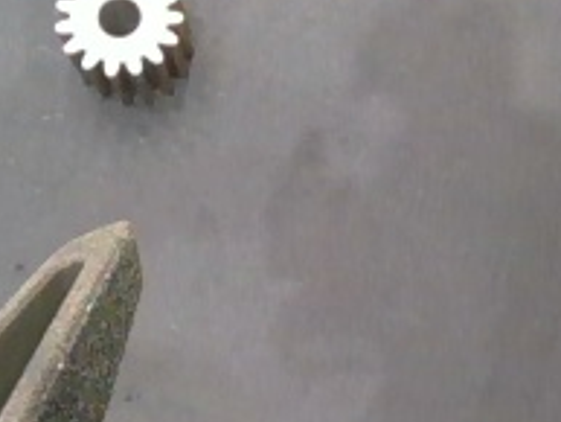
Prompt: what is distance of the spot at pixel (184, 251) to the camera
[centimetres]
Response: 33.9

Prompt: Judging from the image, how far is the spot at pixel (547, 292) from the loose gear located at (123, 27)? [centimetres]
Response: 17.6

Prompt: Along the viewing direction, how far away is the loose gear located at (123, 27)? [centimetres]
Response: 34.5

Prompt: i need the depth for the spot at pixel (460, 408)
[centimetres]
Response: 31.9

